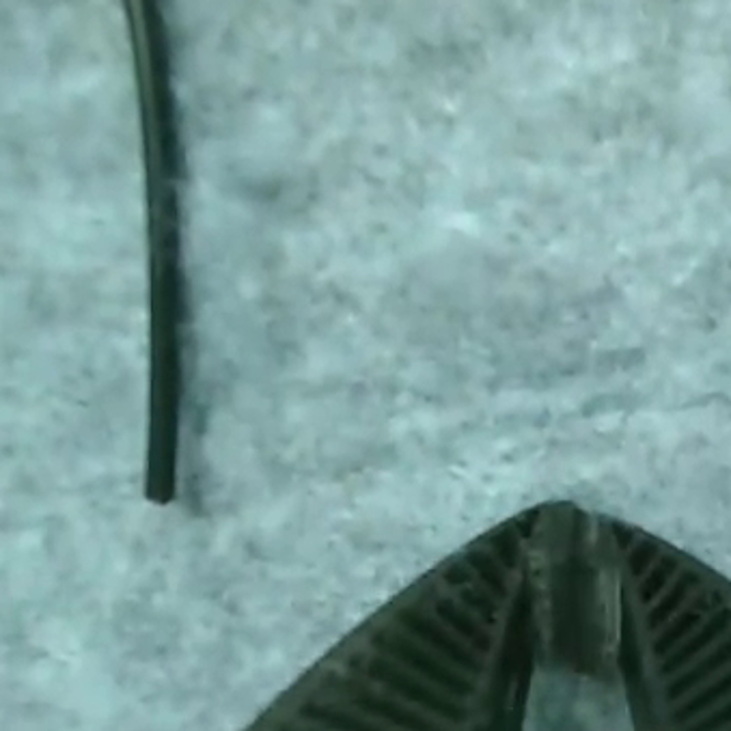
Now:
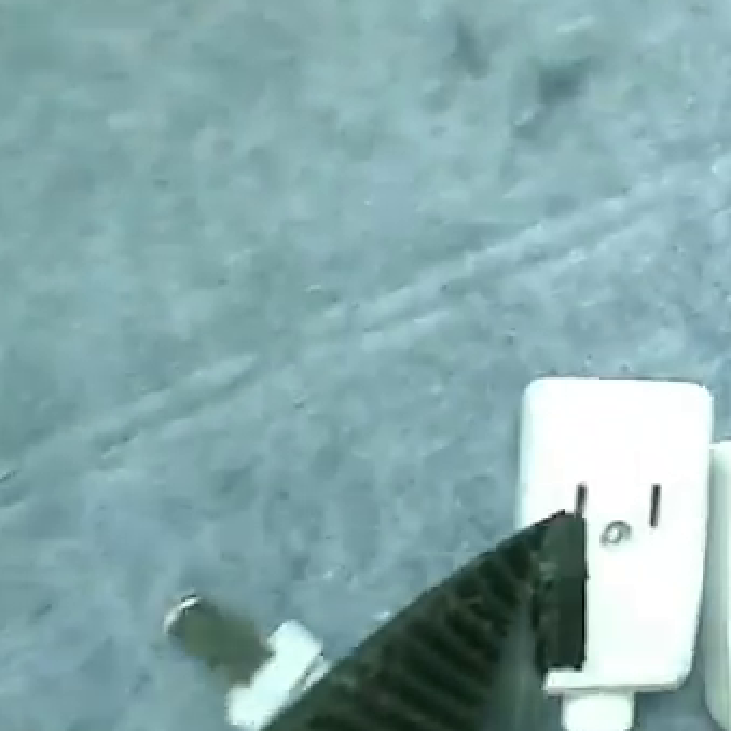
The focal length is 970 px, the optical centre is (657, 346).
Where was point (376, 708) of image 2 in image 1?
on the gripper
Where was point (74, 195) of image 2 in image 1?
out of view
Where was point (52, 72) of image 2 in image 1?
out of view
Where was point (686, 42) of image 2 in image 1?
out of view
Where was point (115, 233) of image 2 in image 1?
out of view
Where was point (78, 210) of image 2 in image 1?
out of view
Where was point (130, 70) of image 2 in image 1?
out of view
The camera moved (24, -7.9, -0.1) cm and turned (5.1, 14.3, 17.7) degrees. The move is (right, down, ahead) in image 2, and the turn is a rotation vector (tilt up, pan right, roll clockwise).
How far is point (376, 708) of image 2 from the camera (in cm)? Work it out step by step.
Match in image 1: it moves with the camera, so can't triangulate
Depth by eye ≈ 8.9 cm
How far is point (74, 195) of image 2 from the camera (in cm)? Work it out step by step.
Match in image 1: out of view, so can't triangulate
Depth by eye ≈ 15.7 cm
